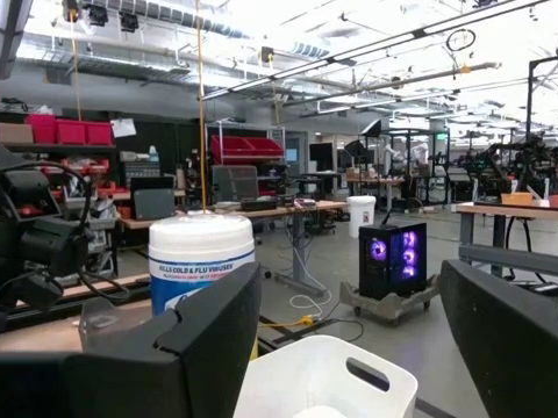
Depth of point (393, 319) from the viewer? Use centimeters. 209.7 centimeters, roughly.
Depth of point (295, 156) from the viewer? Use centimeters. 520.9 centimeters, roughly.
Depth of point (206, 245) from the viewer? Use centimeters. 28.6 centimeters, roughly.
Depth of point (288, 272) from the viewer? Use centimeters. 338.7 centimeters, roughly.
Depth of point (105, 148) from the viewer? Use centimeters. 253.2 centimeters, roughly.
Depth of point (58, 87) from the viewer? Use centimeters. 481.9 centimeters, roughly.
